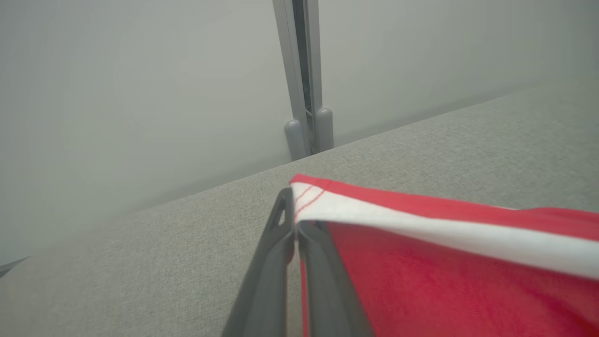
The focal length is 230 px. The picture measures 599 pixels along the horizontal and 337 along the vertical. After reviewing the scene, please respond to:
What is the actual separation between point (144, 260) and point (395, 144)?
285mm

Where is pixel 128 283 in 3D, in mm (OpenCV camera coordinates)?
(-148, 92, 195)

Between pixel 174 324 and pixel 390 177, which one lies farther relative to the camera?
pixel 390 177

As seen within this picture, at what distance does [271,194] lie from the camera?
0.24m

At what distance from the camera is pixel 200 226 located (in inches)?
8.90

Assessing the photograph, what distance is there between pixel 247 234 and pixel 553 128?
1.152 feet

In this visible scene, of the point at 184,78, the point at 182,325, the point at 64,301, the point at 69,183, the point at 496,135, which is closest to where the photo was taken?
the point at 182,325

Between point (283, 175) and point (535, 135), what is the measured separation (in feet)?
0.92

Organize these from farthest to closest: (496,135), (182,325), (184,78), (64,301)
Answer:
1. (184,78)
2. (496,135)
3. (64,301)
4. (182,325)

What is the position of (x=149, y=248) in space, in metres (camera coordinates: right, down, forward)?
(-0.143, 0.068, 0.218)

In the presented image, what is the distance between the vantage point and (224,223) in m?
0.22

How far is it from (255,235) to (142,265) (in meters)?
0.11

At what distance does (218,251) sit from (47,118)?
35.1 cm

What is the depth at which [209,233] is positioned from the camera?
21.8 centimetres

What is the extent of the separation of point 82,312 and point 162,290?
7.3cm

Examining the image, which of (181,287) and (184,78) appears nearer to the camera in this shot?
(181,287)

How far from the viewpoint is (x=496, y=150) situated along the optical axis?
23.4 cm

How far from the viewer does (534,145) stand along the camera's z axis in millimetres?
232

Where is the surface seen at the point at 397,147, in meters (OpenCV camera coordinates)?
(0.112, -0.034, 0.263)

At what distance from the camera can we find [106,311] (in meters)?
0.18

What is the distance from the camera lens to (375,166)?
0.807 feet

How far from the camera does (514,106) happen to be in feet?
0.93

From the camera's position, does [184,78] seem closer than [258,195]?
No
